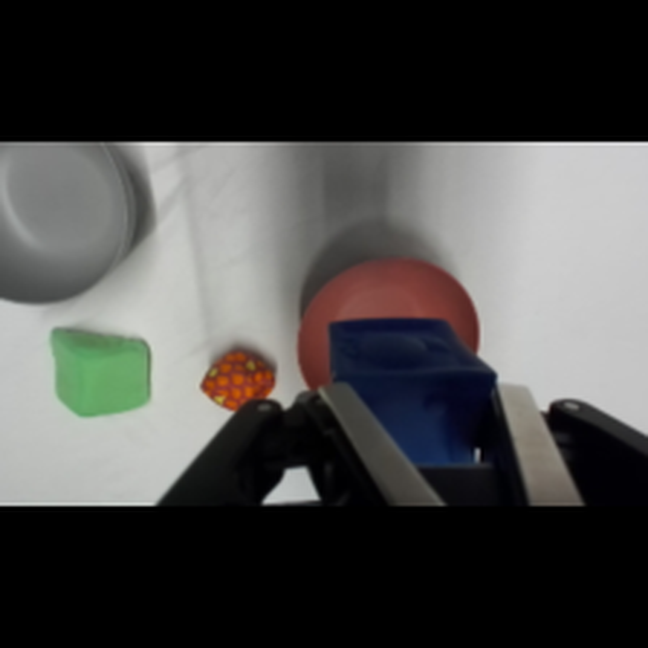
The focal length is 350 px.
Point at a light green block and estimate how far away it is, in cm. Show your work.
Pixel: (96, 374)
Opposite edges: (101, 337), (101, 415)
Apparent span = 415 - 337 = 78 px
Real span: about 8.2 cm
Depth = focal length * real span / apparent span = 350 * 8.2 / 78 = 36.8 cm
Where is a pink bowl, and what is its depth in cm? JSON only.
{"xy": [389, 287], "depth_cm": 37.5}
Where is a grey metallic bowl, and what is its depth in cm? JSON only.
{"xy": [67, 218], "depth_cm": 33.9}
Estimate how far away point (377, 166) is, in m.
0.341
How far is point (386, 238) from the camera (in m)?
0.363
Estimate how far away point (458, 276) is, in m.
0.380
